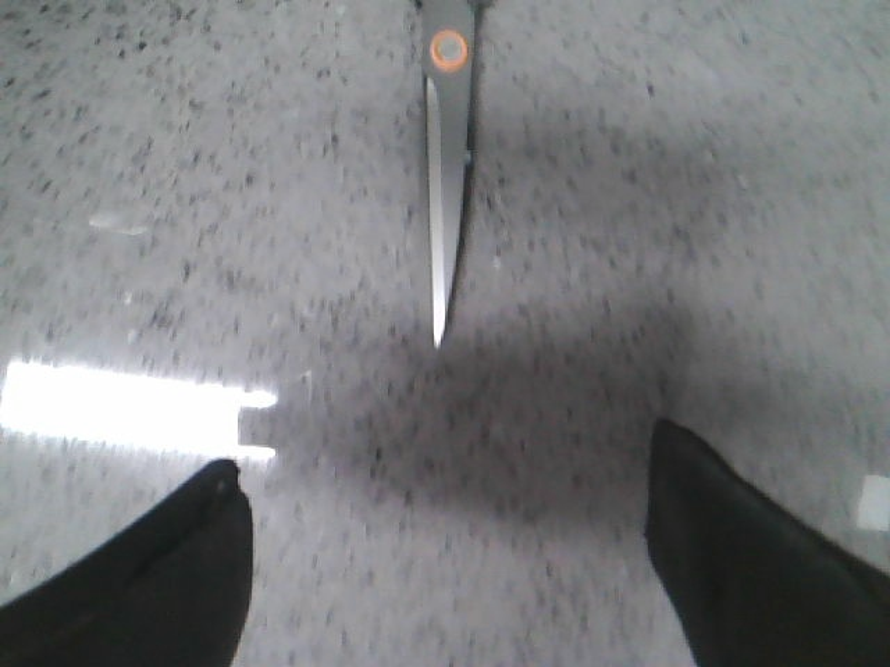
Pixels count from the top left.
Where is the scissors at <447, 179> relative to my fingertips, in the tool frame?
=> 0.002 m to the left, 0.038 m up, 0.102 m forward
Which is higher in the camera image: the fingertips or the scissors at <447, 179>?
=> The scissors at <447, 179>
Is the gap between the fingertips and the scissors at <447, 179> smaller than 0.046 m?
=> No
